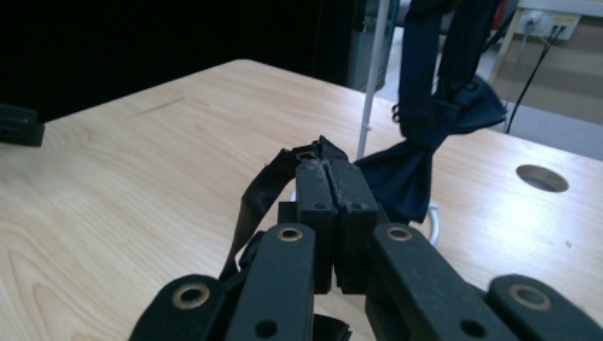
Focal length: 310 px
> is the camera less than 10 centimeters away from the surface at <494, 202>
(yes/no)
No.
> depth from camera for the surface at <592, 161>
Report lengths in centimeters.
37.0 centimeters.
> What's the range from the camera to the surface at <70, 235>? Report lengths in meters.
0.261 meters.
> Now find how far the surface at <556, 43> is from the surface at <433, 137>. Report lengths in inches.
52.1 inches.
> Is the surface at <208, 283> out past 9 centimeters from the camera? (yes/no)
No.
